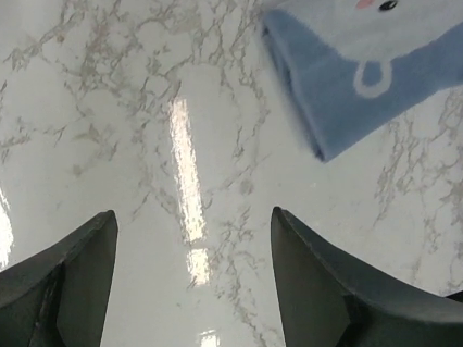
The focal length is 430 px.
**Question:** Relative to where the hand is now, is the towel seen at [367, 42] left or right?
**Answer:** right

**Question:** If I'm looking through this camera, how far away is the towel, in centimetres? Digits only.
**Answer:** 33

